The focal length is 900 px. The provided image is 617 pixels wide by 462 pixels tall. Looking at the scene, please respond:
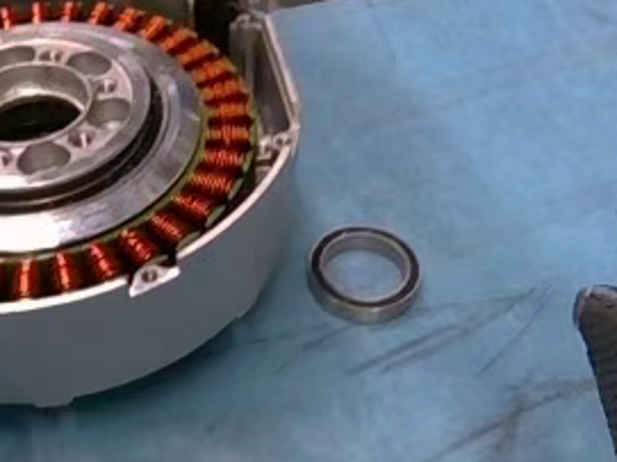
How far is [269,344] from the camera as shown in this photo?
158 millimetres

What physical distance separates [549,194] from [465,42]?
0.05m

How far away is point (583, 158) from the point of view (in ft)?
0.64

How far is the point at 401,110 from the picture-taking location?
0.20m

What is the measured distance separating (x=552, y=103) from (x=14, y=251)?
12.6 centimetres

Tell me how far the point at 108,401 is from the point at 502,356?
0.07m

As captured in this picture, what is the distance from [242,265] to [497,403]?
0.159ft

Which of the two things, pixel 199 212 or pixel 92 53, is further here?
pixel 92 53

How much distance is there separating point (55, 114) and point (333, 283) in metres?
0.06

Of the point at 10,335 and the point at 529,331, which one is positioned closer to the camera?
the point at 10,335

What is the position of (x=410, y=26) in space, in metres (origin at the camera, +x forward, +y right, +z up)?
(0.223, 0.024, 0.049)

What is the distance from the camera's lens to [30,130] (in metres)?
0.16

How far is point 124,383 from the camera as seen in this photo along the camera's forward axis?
0.14 metres

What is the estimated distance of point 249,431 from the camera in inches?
5.78

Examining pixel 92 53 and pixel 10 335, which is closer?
pixel 10 335

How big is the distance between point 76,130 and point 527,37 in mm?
122

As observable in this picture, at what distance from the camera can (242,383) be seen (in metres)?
0.15

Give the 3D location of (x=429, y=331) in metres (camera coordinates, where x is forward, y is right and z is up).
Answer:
(0.161, 0.020, -0.018)

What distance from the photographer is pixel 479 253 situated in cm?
17.4

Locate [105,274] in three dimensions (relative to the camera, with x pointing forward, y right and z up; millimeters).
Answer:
(131, -30, -7)

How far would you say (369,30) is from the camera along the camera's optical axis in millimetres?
221
